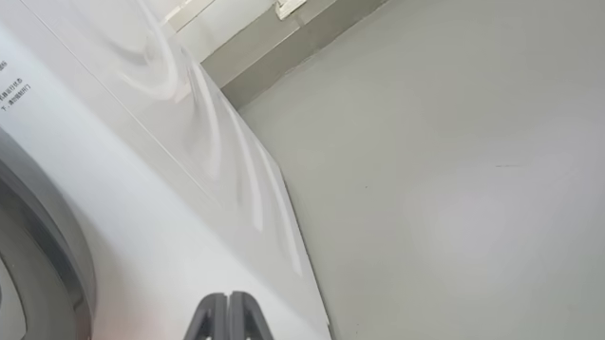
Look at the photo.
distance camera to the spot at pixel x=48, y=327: 0.393 m
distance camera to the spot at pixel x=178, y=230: 0.423 m
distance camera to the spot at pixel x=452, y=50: 0.970 m
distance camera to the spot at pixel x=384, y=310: 0.624 m
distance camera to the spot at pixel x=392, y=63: 1.057 m
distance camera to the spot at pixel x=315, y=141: 1.000 m
